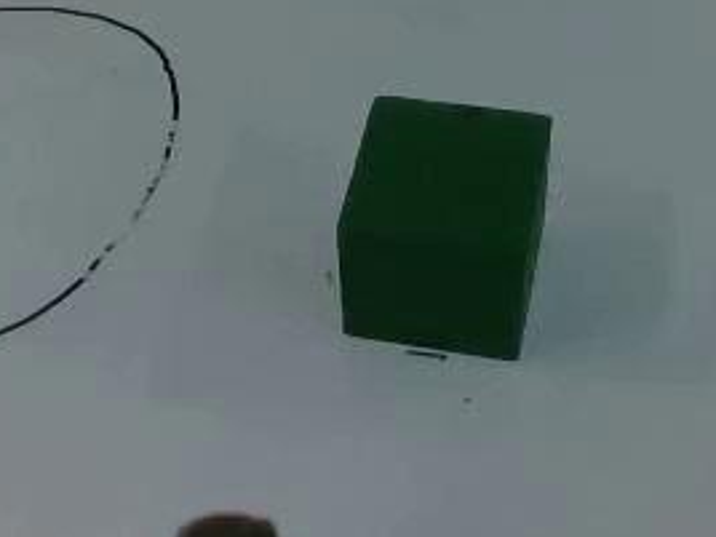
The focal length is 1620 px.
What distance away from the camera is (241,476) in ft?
1.400

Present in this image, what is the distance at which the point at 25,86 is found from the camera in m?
0.520

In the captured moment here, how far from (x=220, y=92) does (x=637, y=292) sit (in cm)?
14.9

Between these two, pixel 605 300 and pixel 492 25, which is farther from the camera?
pixel 492 25

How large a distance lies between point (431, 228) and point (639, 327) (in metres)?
0.076

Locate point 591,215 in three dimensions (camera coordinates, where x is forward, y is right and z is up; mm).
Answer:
(475, 68, 16)

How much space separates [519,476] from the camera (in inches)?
16.61

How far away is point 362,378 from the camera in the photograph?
44.4cm

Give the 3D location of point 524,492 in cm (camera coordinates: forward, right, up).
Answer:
(41.9, 4.3, -5.7)

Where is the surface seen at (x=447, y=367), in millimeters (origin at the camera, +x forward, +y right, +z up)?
(444, 24, -27)

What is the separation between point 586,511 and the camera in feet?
1.362

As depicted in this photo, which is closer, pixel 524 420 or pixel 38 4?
pixel 524 420

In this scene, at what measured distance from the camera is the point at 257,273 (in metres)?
0.468

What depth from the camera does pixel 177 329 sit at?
0.457 m

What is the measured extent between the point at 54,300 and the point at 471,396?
0.403ft

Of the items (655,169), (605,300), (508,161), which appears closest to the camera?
(508,161)

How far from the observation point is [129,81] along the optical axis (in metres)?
0.520

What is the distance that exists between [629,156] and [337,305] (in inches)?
4.01

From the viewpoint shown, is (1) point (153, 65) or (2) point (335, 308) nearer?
(2) point (335, 308)

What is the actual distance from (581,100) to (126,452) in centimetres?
17.9

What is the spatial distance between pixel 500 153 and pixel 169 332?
0.108 metres

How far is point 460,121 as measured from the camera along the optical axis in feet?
1.412

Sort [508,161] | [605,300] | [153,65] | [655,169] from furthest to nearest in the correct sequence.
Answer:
1. [153,65]
2. [655,169]
3. [605,300]
4. [508,161]
